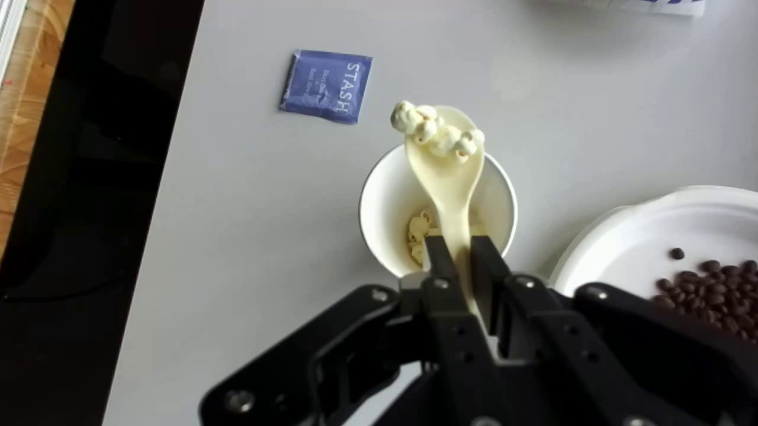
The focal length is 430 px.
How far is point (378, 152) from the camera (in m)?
0.376
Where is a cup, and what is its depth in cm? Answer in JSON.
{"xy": [393, 196], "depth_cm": 27.1}
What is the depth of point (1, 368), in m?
1.229
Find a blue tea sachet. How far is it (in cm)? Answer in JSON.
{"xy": [324, 90], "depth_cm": 39.2}
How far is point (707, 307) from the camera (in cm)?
29.6
